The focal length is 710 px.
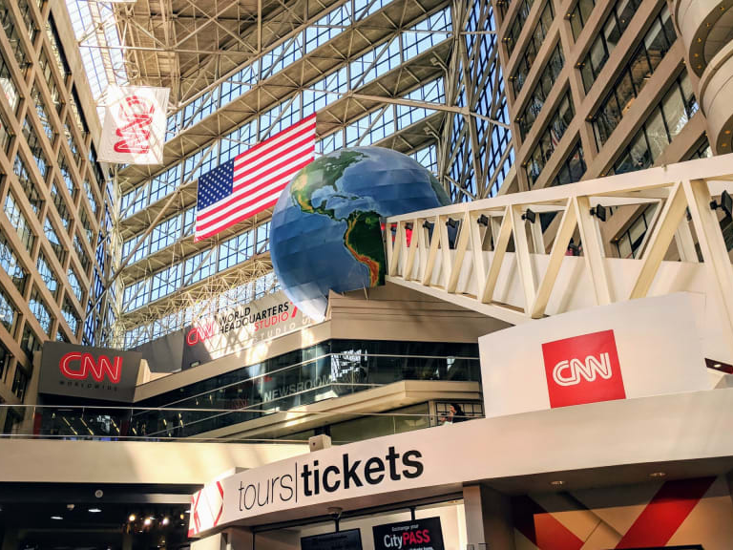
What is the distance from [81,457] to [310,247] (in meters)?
9.25

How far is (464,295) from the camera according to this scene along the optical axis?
17.0 m

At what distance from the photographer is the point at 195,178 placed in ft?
189

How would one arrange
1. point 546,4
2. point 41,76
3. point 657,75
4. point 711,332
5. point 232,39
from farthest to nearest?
point 232,39 > point 41,76 > point 546,4 > point 657,75 > point 711,332

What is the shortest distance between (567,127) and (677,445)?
908 inches

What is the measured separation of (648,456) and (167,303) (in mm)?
58928

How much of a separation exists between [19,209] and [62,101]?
33.4 ft

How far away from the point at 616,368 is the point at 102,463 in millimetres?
12092

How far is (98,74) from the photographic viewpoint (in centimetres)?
5763

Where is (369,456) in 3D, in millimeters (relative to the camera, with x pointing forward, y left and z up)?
(8963, -38, -2285)

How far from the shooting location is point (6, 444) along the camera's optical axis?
15.6 m

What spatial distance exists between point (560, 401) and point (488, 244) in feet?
97.5

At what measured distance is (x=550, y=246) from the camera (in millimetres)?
28911

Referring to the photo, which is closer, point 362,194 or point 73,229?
point 362,194

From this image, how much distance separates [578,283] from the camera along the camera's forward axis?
43.7 feet

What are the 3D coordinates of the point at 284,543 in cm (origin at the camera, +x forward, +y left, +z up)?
(1099, 127, -417)

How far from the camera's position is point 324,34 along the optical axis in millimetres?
50877

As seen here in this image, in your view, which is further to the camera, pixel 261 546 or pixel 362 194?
pixel 362 194

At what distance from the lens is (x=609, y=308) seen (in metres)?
8.45

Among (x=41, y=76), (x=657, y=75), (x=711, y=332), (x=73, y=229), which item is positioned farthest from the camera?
(x=73, y=229)

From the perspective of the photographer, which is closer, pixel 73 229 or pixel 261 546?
pixel 261 546

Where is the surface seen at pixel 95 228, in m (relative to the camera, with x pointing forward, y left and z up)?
(53.48, 20.75, 3.55)

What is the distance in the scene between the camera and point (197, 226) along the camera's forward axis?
3516cm
